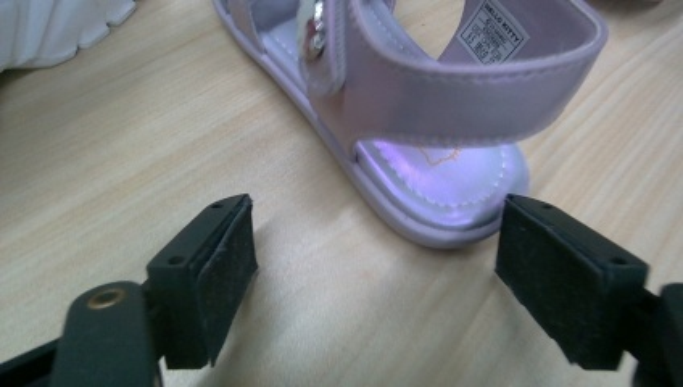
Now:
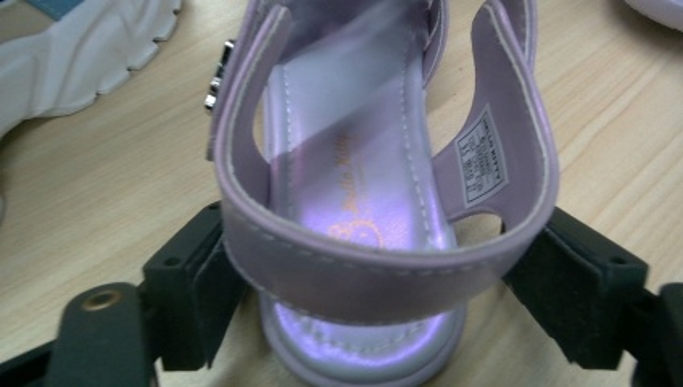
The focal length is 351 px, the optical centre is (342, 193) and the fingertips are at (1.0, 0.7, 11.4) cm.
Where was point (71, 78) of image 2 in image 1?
[53, 28]
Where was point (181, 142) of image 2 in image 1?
[166, 90]
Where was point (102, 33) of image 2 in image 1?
out of view
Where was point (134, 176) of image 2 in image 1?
[124, 120]
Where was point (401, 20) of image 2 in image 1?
out of view
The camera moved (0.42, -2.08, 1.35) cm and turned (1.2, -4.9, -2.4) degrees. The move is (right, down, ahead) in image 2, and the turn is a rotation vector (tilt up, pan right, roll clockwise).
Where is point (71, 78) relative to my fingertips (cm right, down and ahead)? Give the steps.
In image 1: (53, 28)
Lens distortion: small
With the camera's turn undone = (53, 28) rotated by (-1.2, 4.9, 2.4) degrees = (109, 36)
Shift in y = 36 - 78 = -42 px
Pixels from centre = 36 - 193 = -157 px
Depth = (focal length × move down - pixels from centre × move ahead) / shift = (351 × (-2.08) - (-157) × 1.35) / (-42) = (-730.08 - (-211.95)) / (-42) = -518.13 / (-42) = 12.3 cm
Right of the camera = (x - centre x) × depth / focal length = (71 - 342) × 12.3 / 351 = -9.5 cm
Down from the camera = (y - centre y) × depth / focal length = (78 - 193) × 12.3 / 351 = -4.0 cm
Offset = (right, down, depth) - fingertips = (-9.5, -4.0, 12.3) - (1.0, 0.7, 11.4) = (-10.5, -4.7, 0.9) cm
Would closing now pinch that exact spot? no
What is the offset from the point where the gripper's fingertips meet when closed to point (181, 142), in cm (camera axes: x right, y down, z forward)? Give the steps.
In image 1: (166, 90)
Lens distortion: small
With the camera's turn undone = (166, 90) rotated by (-1.2, 4.9, 2.4) degrees = (207, 95)
Shift in y = 95 - 142 = -47 px
Pixels from centre = 95 - 193 = -98 px
Depth = (focal length × move down - pixels from centre × move ahead) / shift = (351 × (-2.08) - (-98) × 1.35) / (-47) = (-730.08 - (-132.3)) / (-47) = -597.78 / (-47) = 12.7 cm
Right of the camera = (x - centre x) × depth / focal length = (181 - 342) × 12.7 / 351 = -5.8 cm
Down from the camera = (y - centre y) × depth / focal length = (142 - 193) × 12.7 / 351 = -1.8 cm
Offset = (right, down, depth) - fingertips = (-5.8, -1.8, 12.7) - (1.0, 0.7, 11.4) = (-6.8, -2.5, 1.3) cm
Would closing now pinch that exact spot? no
